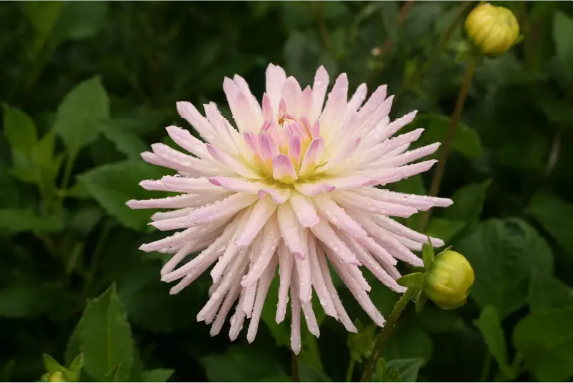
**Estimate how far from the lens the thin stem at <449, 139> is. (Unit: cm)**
The z-distance from the camera to the thin stem at <449, 139> is 45.0cm.

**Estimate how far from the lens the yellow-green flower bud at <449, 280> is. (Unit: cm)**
The z-distance from the camera to the yellow-green flower bud at <449, 280> is 33.4cm.

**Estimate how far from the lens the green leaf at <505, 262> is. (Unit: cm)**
The z-distance from the camera to the green leaf at <505, 262> is 48.8cm.

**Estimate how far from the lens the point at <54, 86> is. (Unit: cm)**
The z-distance from the camera to the point at <54, 86> is 64.6cm.

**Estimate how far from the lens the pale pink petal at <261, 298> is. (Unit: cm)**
The z-distance from the camera to the pale pink petal at <261, 298> is 34.6cm.

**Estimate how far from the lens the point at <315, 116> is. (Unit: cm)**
The z-distance from the camera to the point at <315, 116> is 37.9cm.

